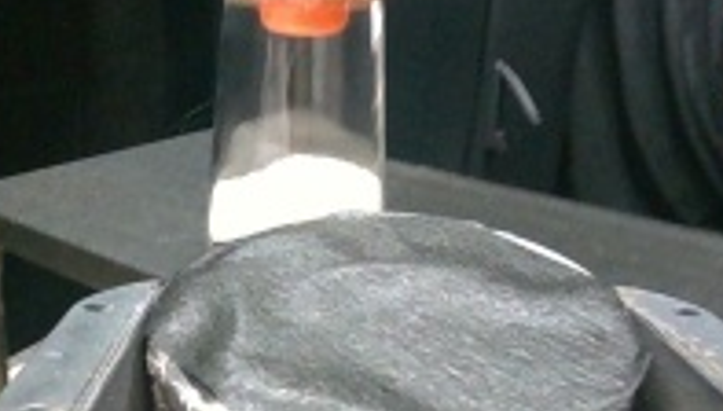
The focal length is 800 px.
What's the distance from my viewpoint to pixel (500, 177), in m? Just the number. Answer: 1.928
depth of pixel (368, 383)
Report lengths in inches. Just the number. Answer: 2.7
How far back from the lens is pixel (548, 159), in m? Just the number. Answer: 2.239
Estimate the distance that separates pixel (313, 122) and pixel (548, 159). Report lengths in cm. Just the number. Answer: 205.0
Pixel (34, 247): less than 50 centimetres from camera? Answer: Yes.
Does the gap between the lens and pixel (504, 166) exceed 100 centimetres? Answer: Yes.
